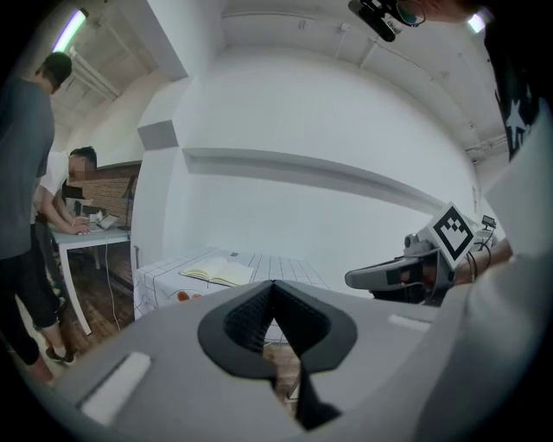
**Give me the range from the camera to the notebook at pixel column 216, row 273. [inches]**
Roughly 21.0 in

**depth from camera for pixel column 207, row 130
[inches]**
Roughly 31.3 in

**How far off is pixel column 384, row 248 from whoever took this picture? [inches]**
Roughly 39.1 in

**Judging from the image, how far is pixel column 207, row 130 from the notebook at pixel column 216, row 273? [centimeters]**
Roughly 97.1 cm

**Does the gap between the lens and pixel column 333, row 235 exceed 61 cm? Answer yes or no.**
Yes

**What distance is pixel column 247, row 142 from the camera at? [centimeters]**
Roughly 80.2 cm

